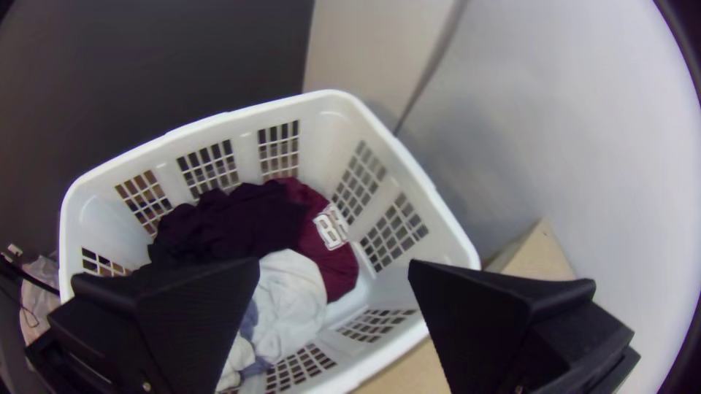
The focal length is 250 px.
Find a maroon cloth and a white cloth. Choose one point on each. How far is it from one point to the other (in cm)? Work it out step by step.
Maroon cloth: at (336, 262), depth ≈ 52.3 cm
White cloth: at (290, 290), depth ≈ 44.7 cm
Gap in the image plane ≈ 9.5 cm
Depth gap = 52.3 - 44.7 = 7.6 cm
Distance = √(gap in the image plane² + depth gap²) = √(9.5² + 7.6²) = 12.2 cm
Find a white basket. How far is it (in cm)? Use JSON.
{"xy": [312, 137], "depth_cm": 48.2}
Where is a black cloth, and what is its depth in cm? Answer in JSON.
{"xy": [242, 225], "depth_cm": 43.2}
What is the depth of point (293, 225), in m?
0.485
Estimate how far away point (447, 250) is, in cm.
33.4
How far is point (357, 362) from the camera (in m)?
0.222
